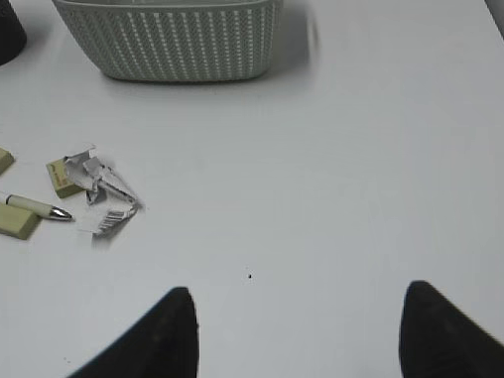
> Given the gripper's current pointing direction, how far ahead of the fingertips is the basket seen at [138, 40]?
36.0 cm.
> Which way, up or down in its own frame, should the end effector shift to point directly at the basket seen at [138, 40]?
Up.
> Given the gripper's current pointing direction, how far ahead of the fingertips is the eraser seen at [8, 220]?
25.3 cm.
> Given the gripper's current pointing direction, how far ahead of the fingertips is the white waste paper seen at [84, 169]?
27.9 cm.
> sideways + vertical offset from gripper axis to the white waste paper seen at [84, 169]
16.9 cm to the left / 5.2 cm down.
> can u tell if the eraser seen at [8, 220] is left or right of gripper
Left.
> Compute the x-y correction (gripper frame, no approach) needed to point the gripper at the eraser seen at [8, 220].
22.4 cm to the left / 8.5 cm down.
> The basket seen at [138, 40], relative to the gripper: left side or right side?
Left.
